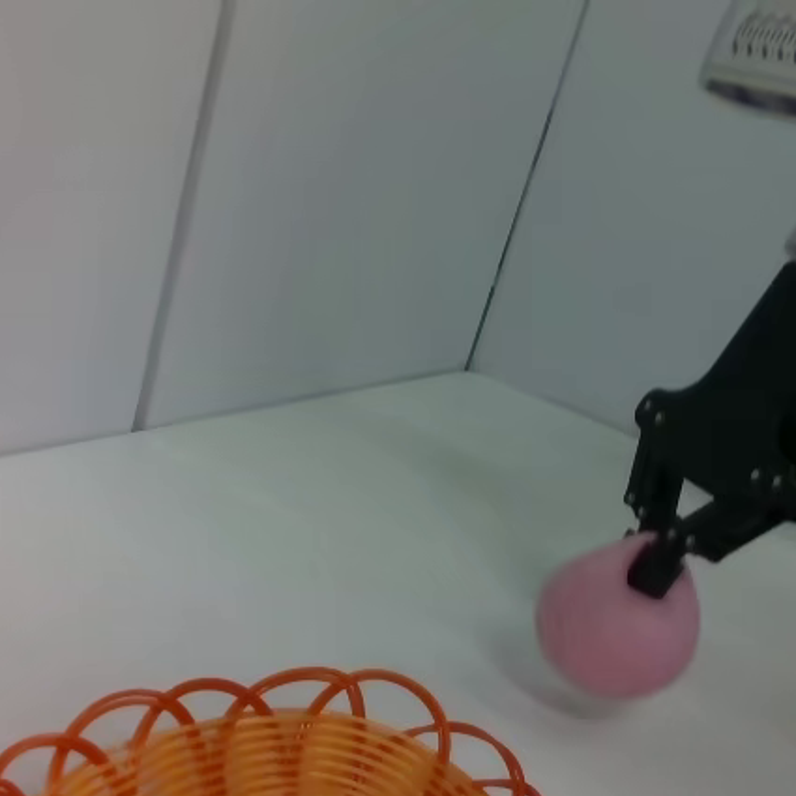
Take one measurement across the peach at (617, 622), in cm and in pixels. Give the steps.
True size ≈ 6.7 cm
Edge pixels: (541, 651), (697, 594)
Size in the image = √((697 − 541)² + (651 − 594)²) = 166 px
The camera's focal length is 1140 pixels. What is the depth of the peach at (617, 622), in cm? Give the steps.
Distance = focal length × true size / size in the image = 1140 × 6.7 / 166 = 46.0 cm
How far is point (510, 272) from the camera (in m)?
0.927
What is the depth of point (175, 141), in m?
0.548
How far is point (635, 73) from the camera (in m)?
0.855
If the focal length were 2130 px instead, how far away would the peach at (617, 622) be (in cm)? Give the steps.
Distance = focal length × true size / size in the image = 2130 × 6.7 / 166 = 86.0 cm
